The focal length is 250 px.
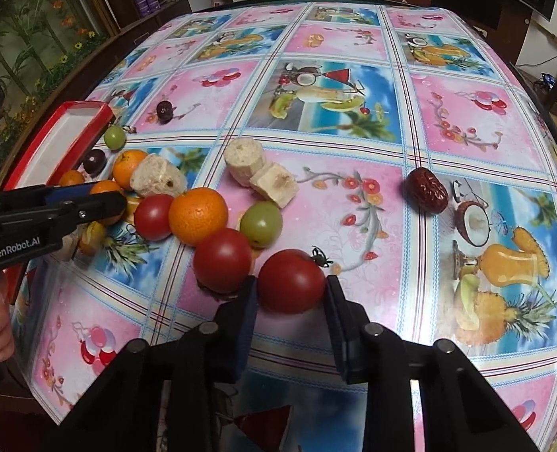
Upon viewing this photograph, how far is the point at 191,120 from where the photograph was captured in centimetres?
20.7

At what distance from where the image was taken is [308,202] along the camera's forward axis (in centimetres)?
15.1

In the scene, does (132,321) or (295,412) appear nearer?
(295,412)

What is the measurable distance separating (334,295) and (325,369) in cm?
4.5

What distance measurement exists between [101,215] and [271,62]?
23.1 centimetres

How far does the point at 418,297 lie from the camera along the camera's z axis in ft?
0.376

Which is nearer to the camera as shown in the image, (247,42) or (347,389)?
(347,389)

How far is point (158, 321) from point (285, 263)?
92 millimetres

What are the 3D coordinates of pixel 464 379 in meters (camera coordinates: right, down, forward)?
(0.055, 0.047, 0.046)

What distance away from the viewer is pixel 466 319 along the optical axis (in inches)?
3.98

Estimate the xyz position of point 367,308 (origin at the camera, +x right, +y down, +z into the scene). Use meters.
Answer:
(0.046, 0.044, 0.118)

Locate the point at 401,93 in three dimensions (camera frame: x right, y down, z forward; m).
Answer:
(0.114, -0.124, 0.183)

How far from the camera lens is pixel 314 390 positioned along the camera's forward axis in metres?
0.103

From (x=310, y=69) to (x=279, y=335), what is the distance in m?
0.244

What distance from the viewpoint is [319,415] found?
0.096 meters

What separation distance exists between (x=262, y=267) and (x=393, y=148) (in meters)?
0.126

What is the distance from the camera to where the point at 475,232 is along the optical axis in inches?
4.74

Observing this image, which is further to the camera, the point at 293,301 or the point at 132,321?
the point at 132,321

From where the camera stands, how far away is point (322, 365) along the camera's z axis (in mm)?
109

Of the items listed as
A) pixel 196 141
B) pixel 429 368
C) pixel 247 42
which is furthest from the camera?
pixel 247 42

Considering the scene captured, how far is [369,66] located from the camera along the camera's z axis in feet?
0.684

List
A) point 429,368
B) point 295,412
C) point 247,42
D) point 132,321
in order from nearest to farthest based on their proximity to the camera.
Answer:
point 429,368
point 295,412
point 132,321
point 247,42

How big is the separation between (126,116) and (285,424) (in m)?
0.344
